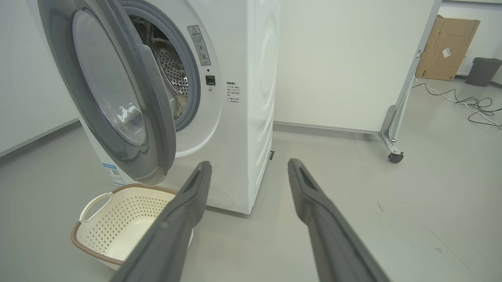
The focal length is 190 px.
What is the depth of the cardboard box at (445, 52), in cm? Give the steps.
True size: about 64.8 cm
Endpoints: (436, 78), (458, 19)
Size in pixels = sqrt((458 - 436)^2 + (78 - 19)^2) = 63 px
Distance = focal length * true size / size in pixels = 190 * 64.8 / 63 = 195.4 cm
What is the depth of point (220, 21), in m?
0.374
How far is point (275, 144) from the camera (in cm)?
110.0
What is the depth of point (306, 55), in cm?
95.4
